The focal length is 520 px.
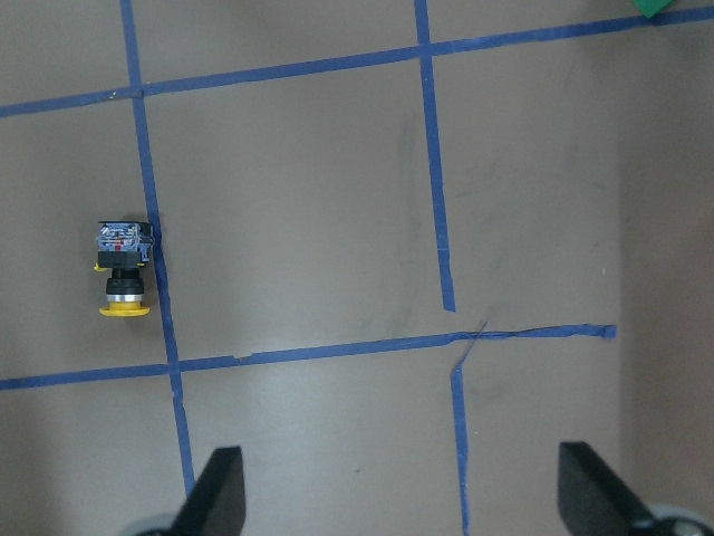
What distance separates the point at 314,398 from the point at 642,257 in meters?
0.299

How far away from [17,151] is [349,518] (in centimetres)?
43.3

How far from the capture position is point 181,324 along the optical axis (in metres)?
0.451

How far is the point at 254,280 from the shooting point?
0.445 metres

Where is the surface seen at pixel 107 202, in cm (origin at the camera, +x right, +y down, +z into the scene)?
(-21.6, -5.8, 44.7)

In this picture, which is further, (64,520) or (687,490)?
(64,520)

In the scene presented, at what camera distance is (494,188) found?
427 mm

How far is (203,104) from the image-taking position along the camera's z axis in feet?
1.425

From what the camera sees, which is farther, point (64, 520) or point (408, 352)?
point (64, 520)

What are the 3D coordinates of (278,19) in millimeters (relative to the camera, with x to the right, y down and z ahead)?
(-66, -205, 424)

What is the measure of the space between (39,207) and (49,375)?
15.0 centimetres

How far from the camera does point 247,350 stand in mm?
450

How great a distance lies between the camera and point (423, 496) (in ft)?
1.485

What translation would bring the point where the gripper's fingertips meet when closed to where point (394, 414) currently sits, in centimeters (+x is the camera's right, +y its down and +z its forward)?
(1.9, 6.7, 28.7)

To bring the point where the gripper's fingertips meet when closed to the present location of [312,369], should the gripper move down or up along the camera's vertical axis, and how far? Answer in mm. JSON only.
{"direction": "down", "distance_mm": 28}

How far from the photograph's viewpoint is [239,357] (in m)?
0.451

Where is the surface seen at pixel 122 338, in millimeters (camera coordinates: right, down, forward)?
(-208, 61, 455)

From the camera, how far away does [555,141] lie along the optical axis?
42.1cm

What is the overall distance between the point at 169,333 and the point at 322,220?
0.167m

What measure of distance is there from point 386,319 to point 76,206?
0.286 m

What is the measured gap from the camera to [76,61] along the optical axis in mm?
437

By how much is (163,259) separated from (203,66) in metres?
0.166

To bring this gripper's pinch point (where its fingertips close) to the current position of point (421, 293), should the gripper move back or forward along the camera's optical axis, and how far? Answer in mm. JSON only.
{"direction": "forward", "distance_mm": 277}

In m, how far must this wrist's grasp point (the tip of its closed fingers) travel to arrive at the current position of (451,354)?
0.288

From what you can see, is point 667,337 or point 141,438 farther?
point 141,438
